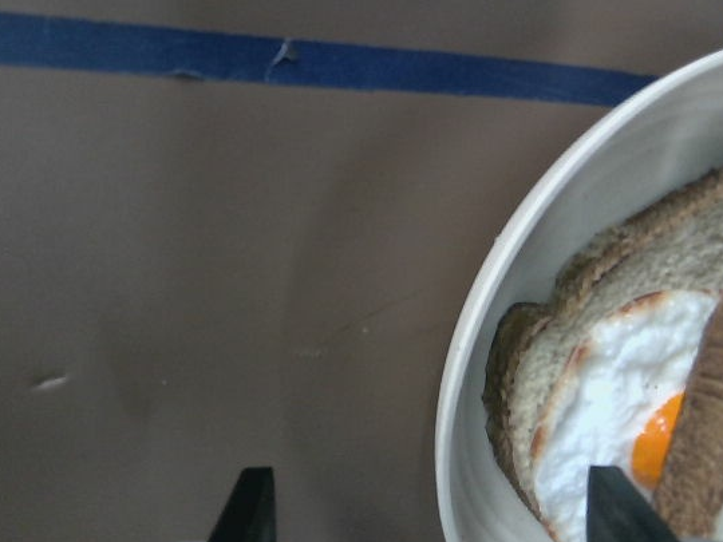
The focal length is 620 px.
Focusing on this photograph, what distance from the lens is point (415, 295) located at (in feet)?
0.555

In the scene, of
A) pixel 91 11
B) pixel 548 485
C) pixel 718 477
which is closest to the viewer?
pixel 91 11

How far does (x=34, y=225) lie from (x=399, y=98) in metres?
0.086

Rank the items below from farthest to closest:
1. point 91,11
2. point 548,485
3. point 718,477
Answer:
point 548,485 > point 718,477 > point 91,11

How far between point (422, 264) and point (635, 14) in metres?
0.090

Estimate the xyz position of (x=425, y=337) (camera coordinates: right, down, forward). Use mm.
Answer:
(18, 19, 174)

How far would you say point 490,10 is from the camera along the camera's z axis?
153mm

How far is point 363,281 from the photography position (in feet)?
0.533

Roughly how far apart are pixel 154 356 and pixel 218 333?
16 millimetres

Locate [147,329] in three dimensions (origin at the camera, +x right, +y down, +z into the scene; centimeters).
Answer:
(-5.0, 1.4, 14.7)

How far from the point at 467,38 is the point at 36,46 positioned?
96 millimetres

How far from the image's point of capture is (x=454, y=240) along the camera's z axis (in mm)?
168

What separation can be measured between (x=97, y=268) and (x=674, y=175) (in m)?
0.159

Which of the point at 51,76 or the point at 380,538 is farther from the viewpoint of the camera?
the point at 380,538

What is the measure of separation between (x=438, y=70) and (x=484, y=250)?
0.166 feet

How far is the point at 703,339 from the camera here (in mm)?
155

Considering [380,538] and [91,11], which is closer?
[91,11]

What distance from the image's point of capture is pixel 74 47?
0.125m

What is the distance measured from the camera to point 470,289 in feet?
0.572

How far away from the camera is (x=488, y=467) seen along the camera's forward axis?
18.1cm

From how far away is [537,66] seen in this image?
16.1 centimetres

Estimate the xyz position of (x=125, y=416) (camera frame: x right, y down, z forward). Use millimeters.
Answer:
(-57, 35, 151)

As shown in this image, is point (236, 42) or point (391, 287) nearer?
point (236, 42)
